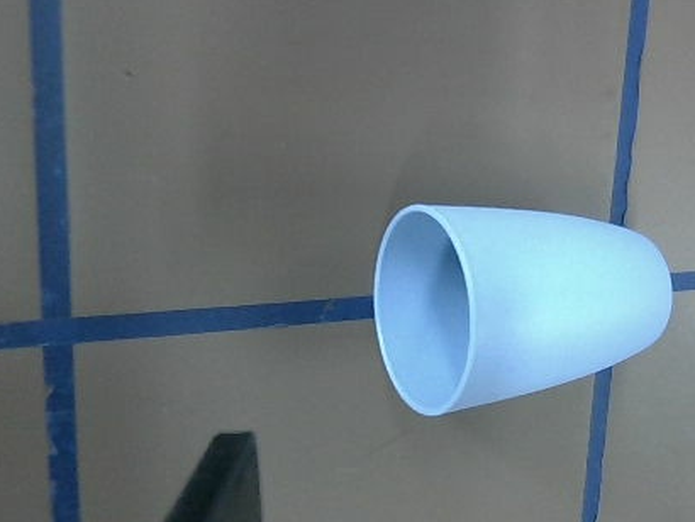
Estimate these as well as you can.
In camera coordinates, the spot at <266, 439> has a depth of 13 in.
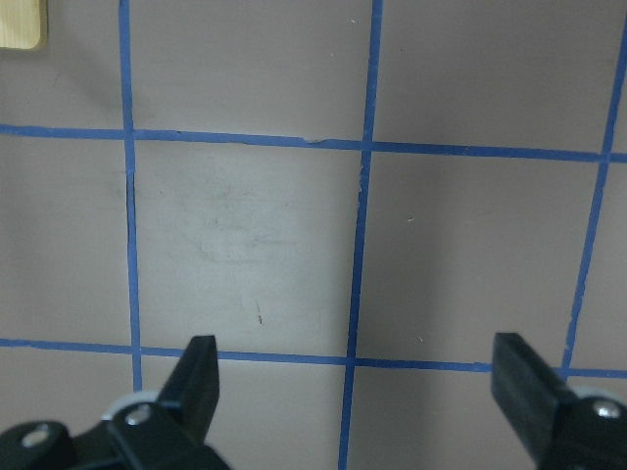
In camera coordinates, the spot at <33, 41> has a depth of 17 in.
